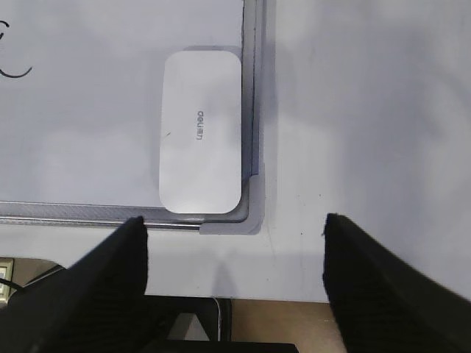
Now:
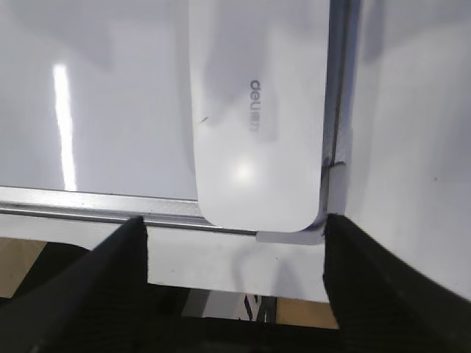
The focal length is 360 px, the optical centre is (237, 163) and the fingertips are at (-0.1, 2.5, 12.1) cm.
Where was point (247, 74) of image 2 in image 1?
[195, 108]
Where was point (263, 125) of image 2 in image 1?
[205, 137]
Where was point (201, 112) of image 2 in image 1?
[166, 129]
